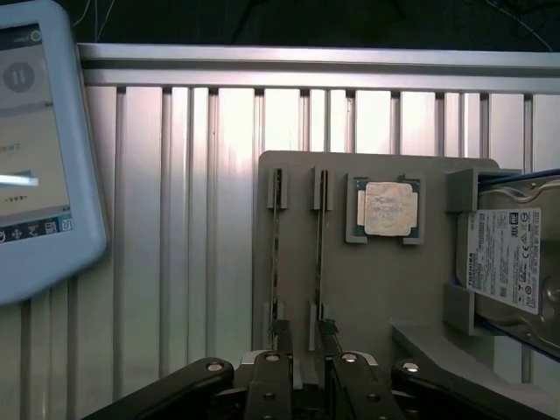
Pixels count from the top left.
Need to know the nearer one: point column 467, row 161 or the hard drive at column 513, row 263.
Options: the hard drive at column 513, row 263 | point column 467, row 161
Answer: the hard drive at column 513, row 263
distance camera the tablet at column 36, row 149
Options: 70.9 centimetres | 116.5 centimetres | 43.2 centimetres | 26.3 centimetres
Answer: 26.3 centimetres
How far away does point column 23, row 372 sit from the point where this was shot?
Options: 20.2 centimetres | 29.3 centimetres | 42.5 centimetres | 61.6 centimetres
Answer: 29.3 centimetres
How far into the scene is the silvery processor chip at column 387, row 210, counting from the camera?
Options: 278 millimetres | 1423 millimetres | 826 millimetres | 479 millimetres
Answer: 278 millimetres
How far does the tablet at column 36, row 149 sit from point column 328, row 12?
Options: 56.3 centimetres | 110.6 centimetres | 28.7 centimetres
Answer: 110.6 centimetres
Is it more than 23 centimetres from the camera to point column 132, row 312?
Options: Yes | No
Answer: Yes
